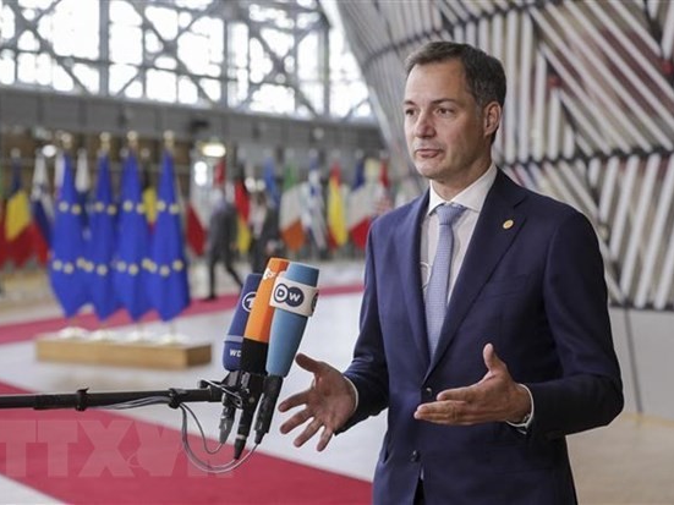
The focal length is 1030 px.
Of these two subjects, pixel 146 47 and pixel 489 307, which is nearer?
pixel 489 307

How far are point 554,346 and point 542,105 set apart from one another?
738 centimetres

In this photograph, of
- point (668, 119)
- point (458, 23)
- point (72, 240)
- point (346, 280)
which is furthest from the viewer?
point (346, 280)

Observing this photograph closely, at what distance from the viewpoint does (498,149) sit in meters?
10.0

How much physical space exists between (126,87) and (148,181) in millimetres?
16500

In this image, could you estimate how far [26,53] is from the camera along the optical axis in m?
27.2

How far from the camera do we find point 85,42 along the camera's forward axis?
1148 inches

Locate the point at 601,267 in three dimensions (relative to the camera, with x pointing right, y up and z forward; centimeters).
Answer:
(59, -3, 229)

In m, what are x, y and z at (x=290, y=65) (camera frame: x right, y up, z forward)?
(-1.61, 6.49, 35.66)

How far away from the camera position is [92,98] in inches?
1071

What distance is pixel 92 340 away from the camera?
39.6 feet

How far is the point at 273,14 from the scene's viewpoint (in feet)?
117

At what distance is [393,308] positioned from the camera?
2.48 metres

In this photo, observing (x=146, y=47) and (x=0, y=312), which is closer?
(x=0, y=312)

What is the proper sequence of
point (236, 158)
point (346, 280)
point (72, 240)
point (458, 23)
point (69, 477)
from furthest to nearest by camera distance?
point (236, 158)
point (346, 280)
point (72, 240)
point (458, 23)
point (69, 477)

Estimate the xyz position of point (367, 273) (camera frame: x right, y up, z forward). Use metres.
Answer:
(0.08, -0.05, 2.68)

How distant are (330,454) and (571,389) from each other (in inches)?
222

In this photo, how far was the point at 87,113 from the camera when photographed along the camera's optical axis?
27.3 m

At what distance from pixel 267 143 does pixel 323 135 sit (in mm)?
2626

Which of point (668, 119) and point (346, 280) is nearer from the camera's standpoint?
point (668, 119)

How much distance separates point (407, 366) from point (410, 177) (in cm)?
1033

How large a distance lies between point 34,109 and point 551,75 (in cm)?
1947

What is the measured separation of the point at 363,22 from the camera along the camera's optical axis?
1214 cm
